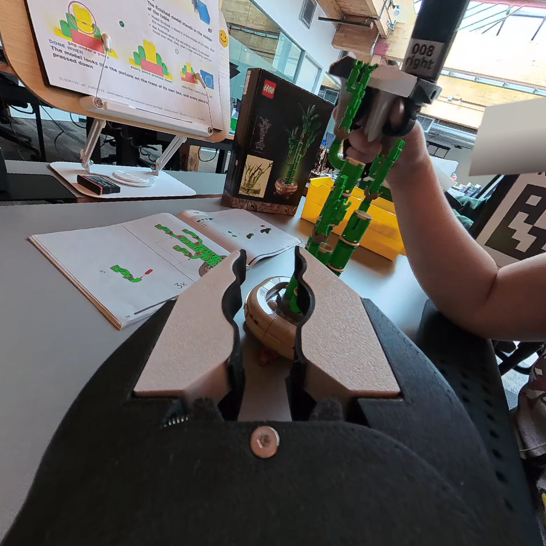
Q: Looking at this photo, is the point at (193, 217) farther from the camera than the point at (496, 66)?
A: No
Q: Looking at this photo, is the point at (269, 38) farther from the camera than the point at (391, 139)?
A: Yes
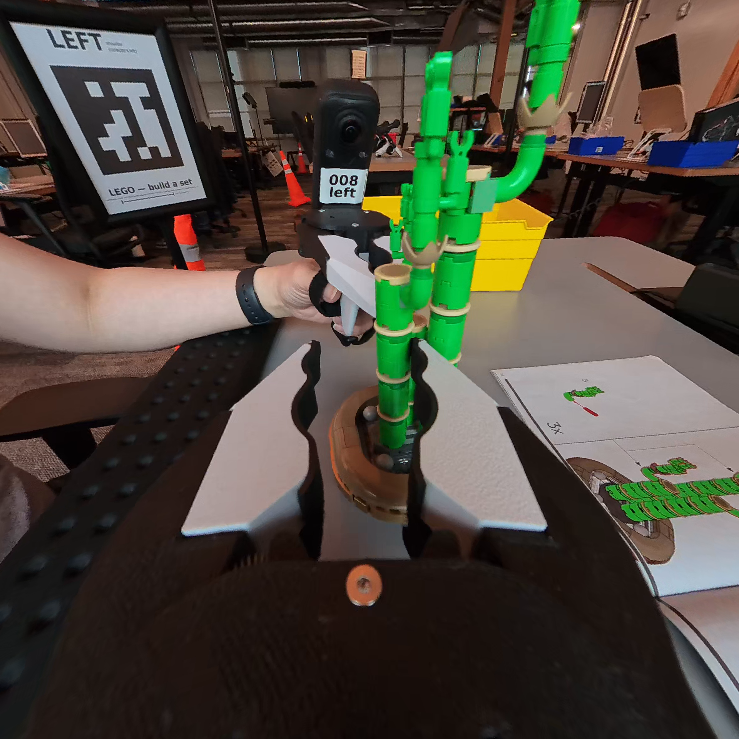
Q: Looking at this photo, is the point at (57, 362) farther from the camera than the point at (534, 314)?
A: Yes
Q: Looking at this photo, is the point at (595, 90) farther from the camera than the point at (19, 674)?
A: Yes
